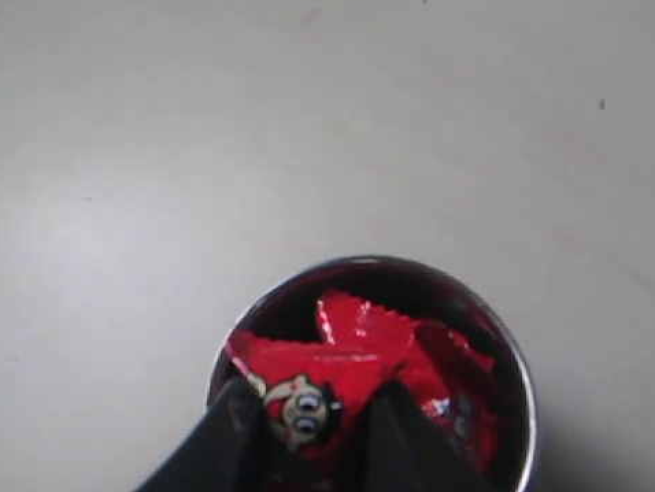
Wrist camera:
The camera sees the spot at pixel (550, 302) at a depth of 209 millimetres.
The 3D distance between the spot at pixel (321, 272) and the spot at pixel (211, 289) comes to 88 millimetres.
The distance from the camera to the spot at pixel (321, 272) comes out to 153 millimetres.
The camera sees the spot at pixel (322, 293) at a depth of 149 millimetres.
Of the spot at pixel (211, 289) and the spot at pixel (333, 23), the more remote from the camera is the spot at pixel (333, 23).
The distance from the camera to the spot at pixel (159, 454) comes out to 211 millimetres.
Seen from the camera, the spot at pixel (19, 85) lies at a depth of 286 millimetres.
